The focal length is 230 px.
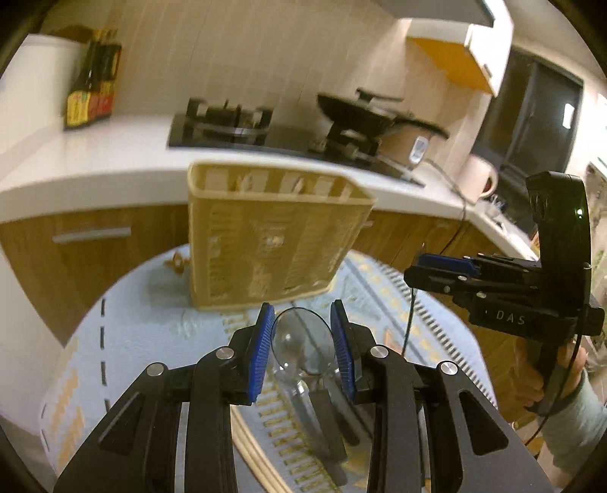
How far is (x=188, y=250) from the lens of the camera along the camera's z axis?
29.9cm

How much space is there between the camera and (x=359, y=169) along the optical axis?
50.5 centimetres

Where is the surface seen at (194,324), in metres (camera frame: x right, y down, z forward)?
(-0.116, 0.077, 0.222)

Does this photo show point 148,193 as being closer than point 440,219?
Yes

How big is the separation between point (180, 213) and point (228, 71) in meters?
0.649

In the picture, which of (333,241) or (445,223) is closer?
(333,241)

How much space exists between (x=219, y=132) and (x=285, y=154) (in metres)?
0.164

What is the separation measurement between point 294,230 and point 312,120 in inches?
33.66

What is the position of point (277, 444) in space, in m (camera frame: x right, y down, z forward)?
(-0.022, 0.169, 0.152)

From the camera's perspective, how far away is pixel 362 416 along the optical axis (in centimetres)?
19.1

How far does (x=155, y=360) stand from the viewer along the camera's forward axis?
175 millimetres

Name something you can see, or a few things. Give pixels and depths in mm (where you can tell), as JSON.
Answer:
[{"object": "round tabletop", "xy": [125, 341], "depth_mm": 174}, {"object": "clear spoon", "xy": [300, 341]}, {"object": "slatted beige basket", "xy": [266, 243], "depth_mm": 208}]

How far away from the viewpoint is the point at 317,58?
2.249ft

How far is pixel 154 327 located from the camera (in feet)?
0.657

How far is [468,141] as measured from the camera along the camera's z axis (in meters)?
1.143

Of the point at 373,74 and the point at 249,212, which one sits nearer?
the point at 249,212

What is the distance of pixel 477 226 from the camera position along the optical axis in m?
0.810

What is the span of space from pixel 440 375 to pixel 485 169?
1.230 m
